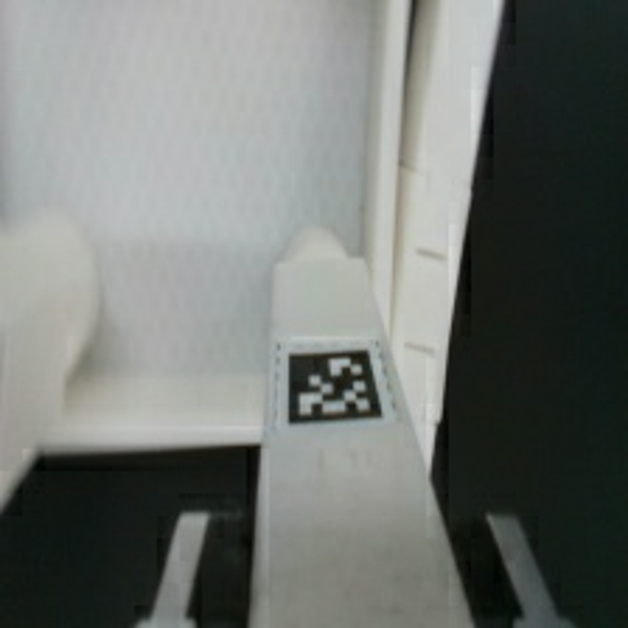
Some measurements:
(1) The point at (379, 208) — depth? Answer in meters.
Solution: 0.155m
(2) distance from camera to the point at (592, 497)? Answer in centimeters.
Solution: 20.9cm
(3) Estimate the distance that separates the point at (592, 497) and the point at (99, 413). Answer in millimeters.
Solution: 216mm
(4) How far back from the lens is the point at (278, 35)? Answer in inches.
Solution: 6.6in
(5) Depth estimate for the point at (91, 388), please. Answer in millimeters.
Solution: 173mm
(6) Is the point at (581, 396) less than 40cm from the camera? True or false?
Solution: true
